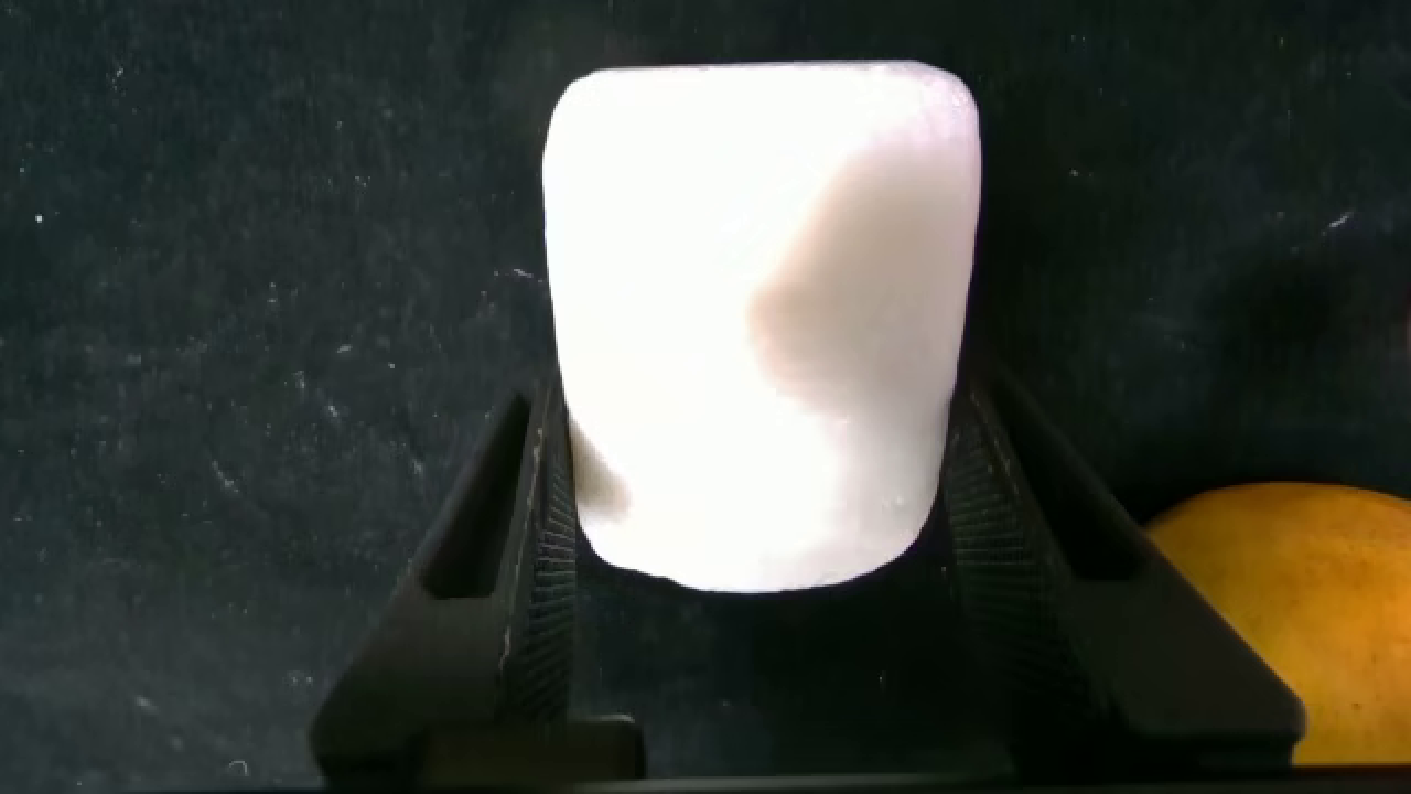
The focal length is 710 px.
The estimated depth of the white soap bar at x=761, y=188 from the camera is 92 mm.
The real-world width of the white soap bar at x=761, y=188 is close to 60 mm.
